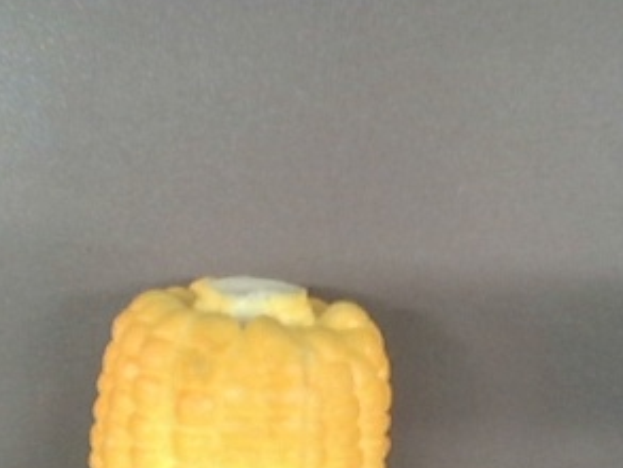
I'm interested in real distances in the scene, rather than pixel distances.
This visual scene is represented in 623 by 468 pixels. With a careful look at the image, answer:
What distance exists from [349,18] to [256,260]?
49 millimetres

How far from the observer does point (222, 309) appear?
130mm

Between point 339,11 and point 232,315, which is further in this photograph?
point 339,11

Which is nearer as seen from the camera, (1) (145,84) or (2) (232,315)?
(2) (232,315)

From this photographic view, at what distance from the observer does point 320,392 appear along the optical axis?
0.405 feet

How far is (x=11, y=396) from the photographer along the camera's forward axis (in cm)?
16.3

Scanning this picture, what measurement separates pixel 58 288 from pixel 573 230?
0.101m

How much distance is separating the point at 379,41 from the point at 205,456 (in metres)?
0.084

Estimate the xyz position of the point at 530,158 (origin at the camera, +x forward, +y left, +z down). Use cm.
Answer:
(15.9, -4.2, -1.4)

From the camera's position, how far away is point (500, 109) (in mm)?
158

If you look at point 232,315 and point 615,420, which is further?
point 615,420

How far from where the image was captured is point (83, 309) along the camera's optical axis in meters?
0.162

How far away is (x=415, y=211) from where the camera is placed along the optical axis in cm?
15.9

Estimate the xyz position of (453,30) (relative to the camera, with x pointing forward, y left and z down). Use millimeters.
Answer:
(158, -27, -37)

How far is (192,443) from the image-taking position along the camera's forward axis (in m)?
0.119

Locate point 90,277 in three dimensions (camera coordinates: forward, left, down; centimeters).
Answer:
(16.1, 4.3, 0.9)

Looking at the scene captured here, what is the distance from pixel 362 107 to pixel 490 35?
0.027 metres

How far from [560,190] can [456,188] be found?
0.020 m

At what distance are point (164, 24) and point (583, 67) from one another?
79mm

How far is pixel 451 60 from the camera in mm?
158

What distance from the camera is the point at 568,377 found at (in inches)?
6.31
